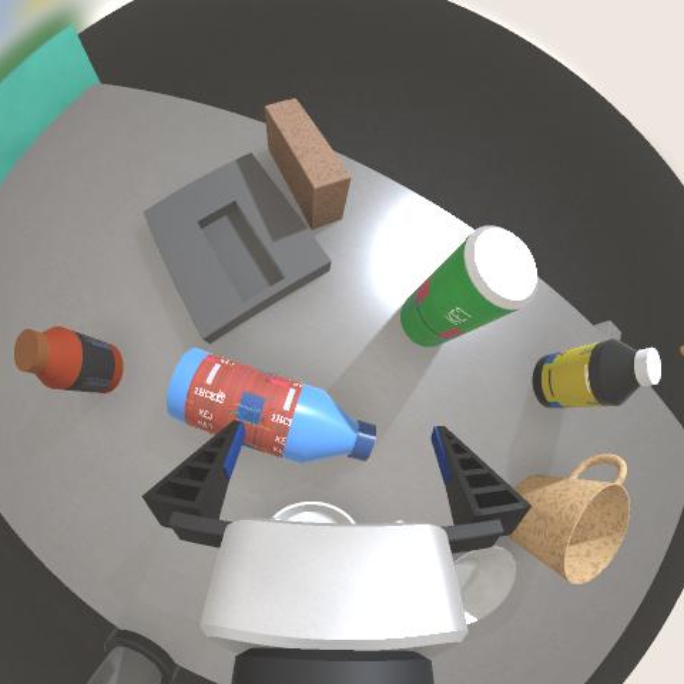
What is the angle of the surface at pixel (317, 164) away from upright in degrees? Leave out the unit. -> 90
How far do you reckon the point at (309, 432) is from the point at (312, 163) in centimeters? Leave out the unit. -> 21
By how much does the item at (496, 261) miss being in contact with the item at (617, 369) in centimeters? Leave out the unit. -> 11
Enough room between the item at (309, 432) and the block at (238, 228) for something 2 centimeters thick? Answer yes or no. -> No.
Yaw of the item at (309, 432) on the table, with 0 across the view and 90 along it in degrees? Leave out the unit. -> 16
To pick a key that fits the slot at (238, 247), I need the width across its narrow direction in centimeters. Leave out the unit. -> 4
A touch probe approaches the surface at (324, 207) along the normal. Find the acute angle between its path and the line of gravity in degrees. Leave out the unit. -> 90
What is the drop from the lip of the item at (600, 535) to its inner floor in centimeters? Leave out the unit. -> 10
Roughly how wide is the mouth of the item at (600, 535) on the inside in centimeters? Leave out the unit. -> 9
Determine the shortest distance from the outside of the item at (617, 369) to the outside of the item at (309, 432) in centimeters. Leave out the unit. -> 18
